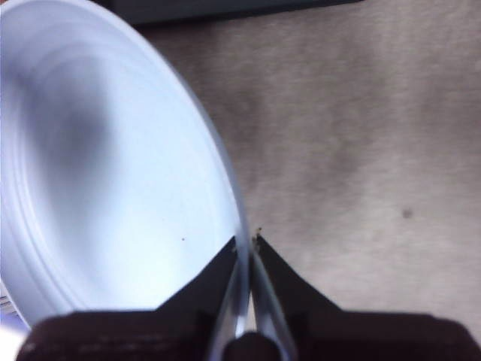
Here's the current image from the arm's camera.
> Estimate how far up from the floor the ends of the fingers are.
~0.107 m.
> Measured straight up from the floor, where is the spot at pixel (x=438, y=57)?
~0.000 m.
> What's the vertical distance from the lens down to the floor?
~0.218 m.
